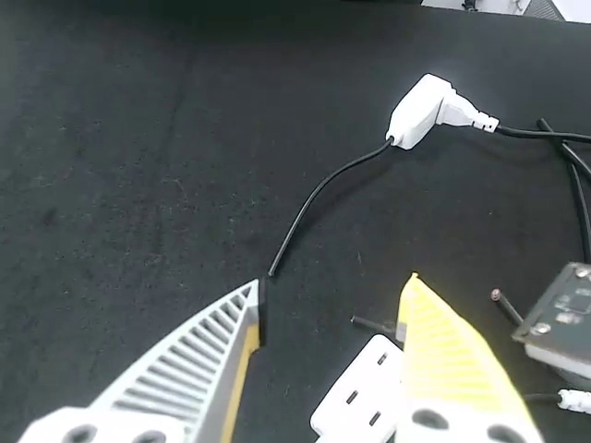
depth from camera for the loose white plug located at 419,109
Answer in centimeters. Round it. 28
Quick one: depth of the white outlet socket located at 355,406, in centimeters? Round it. 18
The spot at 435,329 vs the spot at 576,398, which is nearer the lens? spot at 435,329
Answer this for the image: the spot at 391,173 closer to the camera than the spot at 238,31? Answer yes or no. Yes
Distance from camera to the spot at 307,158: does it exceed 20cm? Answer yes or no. Yes
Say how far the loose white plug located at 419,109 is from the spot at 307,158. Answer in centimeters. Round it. 8
